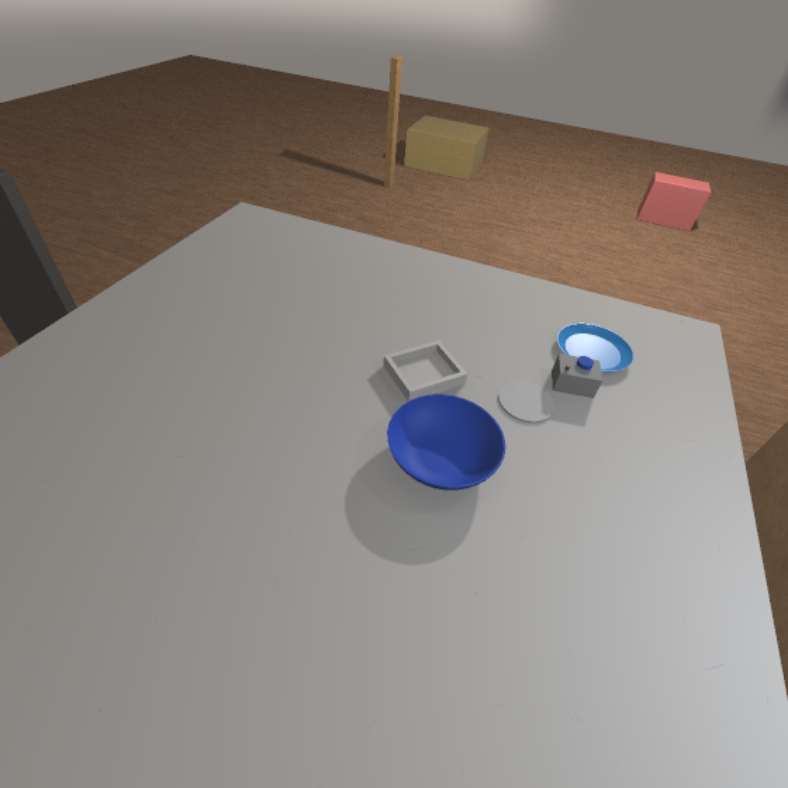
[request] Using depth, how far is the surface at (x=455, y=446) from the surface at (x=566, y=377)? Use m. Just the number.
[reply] 0.231
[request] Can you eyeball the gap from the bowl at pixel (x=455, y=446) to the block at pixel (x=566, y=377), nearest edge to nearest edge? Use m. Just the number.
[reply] 0.165
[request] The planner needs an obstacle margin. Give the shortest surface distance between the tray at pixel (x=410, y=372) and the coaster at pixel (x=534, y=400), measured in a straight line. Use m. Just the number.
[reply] 0.057
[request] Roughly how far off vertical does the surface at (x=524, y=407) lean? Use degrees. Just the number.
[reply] 90
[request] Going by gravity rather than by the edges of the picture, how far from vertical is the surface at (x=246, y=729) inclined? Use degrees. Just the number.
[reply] 90
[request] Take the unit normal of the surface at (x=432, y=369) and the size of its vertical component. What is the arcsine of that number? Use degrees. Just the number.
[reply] 90
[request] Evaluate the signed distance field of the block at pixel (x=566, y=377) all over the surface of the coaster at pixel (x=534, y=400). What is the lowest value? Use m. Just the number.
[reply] 0.014
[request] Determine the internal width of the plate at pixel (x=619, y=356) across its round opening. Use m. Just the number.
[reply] 0.134
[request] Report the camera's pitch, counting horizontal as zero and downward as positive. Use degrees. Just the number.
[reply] 46
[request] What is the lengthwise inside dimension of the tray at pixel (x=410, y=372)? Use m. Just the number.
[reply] 0.092
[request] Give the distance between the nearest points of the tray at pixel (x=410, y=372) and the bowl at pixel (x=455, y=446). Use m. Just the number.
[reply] 0.037
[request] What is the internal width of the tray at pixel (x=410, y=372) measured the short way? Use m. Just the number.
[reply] 0.076
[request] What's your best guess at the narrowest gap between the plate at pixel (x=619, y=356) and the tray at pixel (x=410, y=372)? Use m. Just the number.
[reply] 0.200
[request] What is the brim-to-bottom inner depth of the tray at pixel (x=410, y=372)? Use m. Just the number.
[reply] 0.015
